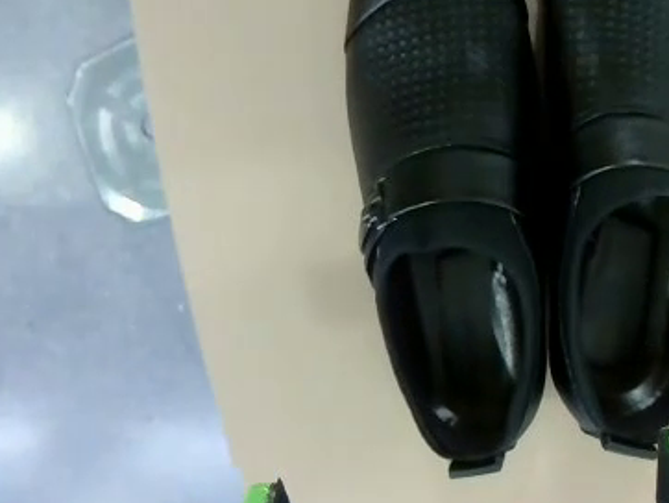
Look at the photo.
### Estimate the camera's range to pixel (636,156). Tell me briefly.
Looks like 22.6 centimetres.

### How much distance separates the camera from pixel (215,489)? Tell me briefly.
Around 161.0 centimetres.

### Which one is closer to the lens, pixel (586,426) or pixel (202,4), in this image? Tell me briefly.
Should be pixel (586,426).

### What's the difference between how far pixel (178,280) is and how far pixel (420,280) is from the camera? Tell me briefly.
117.6 centimetres farther.

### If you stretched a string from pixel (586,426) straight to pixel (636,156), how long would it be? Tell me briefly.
11.9 centimetres

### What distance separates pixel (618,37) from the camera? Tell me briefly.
Pixel (618,37) sits about 24.5 centimetres away.

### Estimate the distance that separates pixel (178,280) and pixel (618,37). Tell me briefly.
approx 128.8 centimetres

